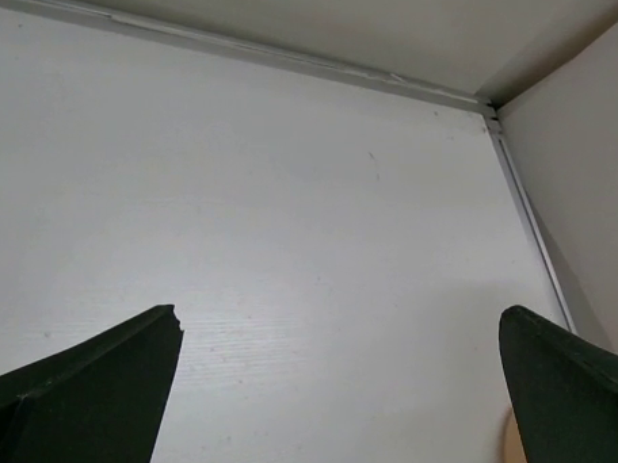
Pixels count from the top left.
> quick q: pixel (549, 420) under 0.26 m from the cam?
yes
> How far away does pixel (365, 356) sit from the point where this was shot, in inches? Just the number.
21.9
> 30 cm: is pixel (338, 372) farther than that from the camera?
yes
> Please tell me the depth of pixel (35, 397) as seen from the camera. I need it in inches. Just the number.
3.5
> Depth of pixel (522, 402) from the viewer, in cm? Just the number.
12.4
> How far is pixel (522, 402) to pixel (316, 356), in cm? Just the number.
42.0
